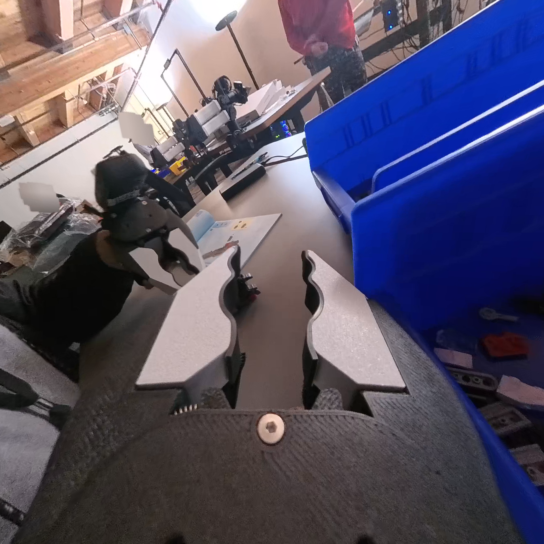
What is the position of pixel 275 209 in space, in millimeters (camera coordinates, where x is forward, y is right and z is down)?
(406, 7, -112)

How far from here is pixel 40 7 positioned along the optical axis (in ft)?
11.51

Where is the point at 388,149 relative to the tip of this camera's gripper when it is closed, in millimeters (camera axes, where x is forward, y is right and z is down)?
(140, 152, -143)

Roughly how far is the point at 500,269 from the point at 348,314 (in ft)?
0.35

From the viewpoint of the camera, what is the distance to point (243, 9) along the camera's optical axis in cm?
341.4

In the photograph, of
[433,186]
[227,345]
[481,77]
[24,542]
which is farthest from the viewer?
[481,77]

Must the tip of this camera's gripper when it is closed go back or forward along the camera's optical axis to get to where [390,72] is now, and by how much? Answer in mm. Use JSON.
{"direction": "forward", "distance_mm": 100}

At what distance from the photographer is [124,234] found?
0.926ft

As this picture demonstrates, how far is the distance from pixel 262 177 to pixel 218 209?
0.14m

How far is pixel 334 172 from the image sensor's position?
1.013ft

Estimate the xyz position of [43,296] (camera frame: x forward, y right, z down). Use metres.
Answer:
(0.389, -0.389, 0.042)

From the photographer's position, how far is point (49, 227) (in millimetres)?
1359

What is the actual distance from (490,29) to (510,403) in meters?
0.35

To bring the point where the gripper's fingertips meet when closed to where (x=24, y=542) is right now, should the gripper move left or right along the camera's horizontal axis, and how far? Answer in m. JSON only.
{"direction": "left", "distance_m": 0.040}

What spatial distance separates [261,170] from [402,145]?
0.35 meters

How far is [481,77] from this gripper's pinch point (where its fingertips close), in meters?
0.32

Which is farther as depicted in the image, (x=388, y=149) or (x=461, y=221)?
(x=388, y=149)

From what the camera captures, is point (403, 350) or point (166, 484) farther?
point (403, 350)

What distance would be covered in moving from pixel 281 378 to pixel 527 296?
16.6 centimetres

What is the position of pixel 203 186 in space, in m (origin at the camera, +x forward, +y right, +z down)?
(2.625, -0.787, -0.986)

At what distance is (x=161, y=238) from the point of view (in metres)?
0.31

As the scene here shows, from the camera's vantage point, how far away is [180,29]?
13.602ft

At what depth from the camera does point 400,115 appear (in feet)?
0.90

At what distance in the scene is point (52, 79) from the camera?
4.14m

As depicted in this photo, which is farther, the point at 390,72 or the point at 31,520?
the point at 390,72

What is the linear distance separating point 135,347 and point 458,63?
15.40 inches

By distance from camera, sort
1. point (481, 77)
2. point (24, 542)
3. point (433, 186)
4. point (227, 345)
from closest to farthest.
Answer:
1. point (24, 542)
2. point (227, 345)
3. point (433, 186)
4. point (481, 77)
